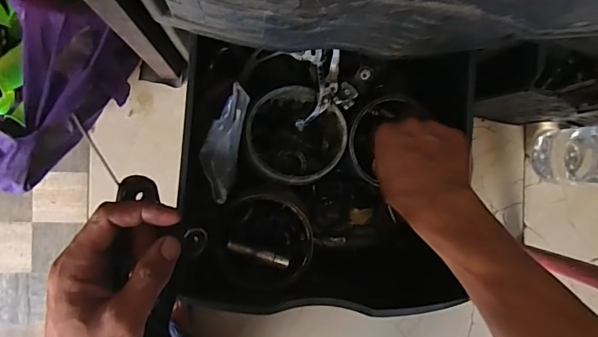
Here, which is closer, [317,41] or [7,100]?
[317,41]

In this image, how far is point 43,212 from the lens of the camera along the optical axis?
589mm

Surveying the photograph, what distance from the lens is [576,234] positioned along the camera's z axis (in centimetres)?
65.3

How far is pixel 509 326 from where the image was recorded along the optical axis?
329 millimetres

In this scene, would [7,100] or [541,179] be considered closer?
[7,100]

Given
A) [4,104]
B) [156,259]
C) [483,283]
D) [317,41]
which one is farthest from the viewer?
[4,104]

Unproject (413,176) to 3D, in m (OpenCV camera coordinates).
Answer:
(0.100, 0.007, 0.394)

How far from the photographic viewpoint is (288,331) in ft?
2.035

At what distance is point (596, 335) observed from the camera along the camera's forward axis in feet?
0.991

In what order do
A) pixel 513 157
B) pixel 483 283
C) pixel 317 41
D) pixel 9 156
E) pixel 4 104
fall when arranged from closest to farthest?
1. pixel 483 283
2. pixel 317 41
3. pixel 9 156
4. pixel 4 104
5. pixel 513 157

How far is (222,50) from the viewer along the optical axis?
510 mm

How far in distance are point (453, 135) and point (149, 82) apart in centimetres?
39.1

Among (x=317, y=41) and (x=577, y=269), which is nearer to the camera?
(x=317, y=41)

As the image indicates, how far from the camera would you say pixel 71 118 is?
0.459m

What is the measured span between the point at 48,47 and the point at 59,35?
1.7 centimetres

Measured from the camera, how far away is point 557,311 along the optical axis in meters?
0.310

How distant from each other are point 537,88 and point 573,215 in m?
0.296

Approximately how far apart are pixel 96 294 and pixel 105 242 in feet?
0.112

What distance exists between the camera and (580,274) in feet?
1.647

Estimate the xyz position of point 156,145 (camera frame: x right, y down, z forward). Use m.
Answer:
(-0.191, -0.031, 0.604)

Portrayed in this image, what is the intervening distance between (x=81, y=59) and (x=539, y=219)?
62.7 centimetres

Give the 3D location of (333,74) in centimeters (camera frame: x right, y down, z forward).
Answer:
(3.6, -9.8, 46.5)
